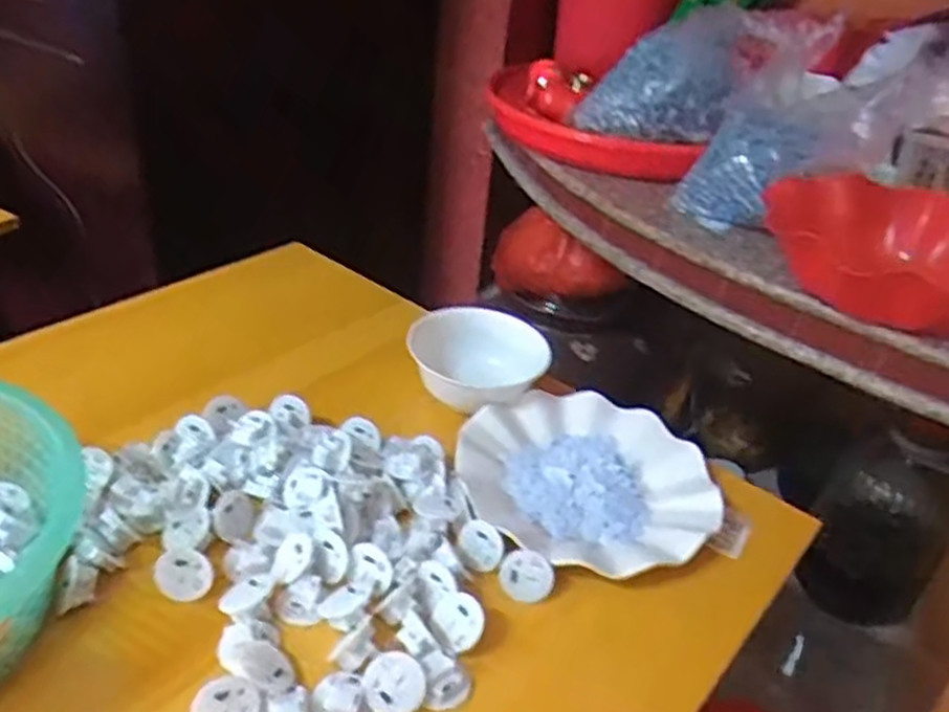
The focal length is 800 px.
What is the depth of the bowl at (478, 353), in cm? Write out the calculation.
Opposite edges: (408, 350), (551, 350)
Physical span ≈ 12.1 cm
Apparent span = 551 − 408 = 143 px
Distance from the camera = focal length × physical span / apparent span = 800 × 12.1 / 143 = 67.7 cm
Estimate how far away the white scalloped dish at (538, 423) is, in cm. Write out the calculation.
Opposite edges: (457, 434), (720, 527)
Physical span ≈ 20.5 cm
Apparent span = √((720 − 457)² + (527 − 434)²) = 279 px
Distance from the camera = focal length × physical span / apparent span = 800 × 20.5 / 279 = 58.8 cm
